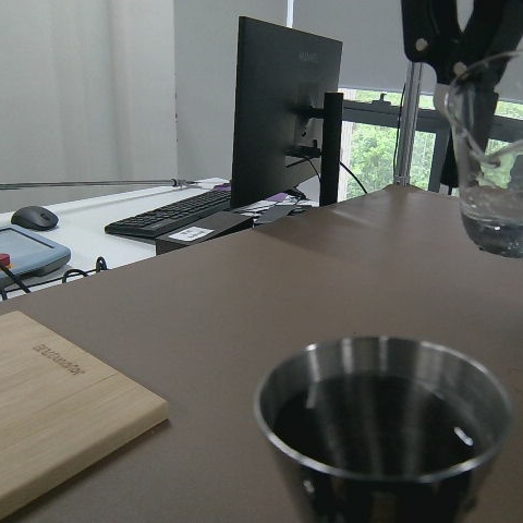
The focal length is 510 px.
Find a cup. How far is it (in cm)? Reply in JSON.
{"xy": [386, 429], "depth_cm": 11.4}
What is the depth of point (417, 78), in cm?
125.4
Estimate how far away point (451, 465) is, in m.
0.106
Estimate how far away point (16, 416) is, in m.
0.376
